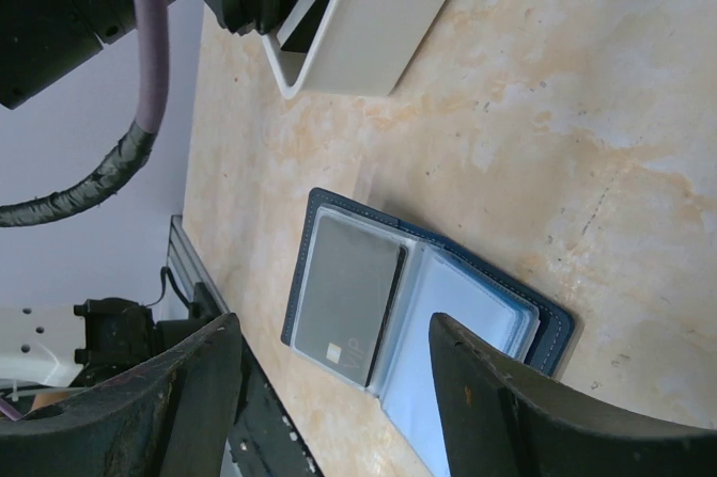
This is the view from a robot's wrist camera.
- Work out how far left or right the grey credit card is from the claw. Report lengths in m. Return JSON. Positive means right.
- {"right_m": 0.008}
